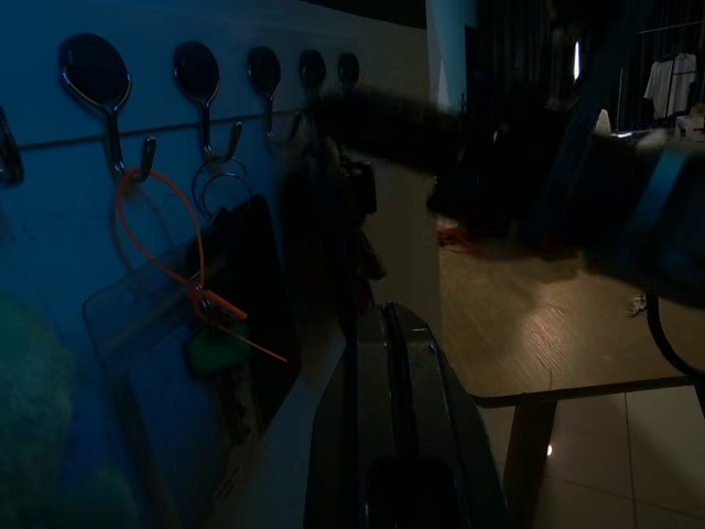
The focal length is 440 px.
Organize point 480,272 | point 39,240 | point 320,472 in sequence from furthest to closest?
point 480,272
point 39,240
point 320,472

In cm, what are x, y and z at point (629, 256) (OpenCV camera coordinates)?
(10.1, -0.4, 15.9)

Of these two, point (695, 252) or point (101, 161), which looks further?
point (695, 252)

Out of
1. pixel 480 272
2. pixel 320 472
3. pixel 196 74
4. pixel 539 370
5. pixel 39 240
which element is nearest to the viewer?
pixel 320 472

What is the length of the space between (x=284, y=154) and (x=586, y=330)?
46.0 cm

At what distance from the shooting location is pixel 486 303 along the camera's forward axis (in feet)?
1.940

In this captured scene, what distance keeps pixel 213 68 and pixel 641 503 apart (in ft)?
3.958

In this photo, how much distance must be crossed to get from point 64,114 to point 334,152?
0.111 meters

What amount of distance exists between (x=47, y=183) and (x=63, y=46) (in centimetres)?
3.1

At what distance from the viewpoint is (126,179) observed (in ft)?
0.376

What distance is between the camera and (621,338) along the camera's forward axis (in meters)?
0.487

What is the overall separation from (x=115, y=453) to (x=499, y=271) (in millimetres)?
651

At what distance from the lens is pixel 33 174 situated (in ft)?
0.310

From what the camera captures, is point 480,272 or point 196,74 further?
point 480,272

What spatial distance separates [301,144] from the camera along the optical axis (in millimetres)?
190

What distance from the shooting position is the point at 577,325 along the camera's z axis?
0.523 metres

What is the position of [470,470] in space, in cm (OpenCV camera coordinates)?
(1.8, 3.1, 6.8)

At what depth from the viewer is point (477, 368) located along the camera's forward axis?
18.12 inches

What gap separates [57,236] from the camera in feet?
0.328

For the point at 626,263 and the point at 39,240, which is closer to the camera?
the point at 39,240

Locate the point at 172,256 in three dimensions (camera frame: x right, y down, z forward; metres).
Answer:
(-0.053, -0.003, 0.131)

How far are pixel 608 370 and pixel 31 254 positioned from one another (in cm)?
48.5

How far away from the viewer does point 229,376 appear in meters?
0.157
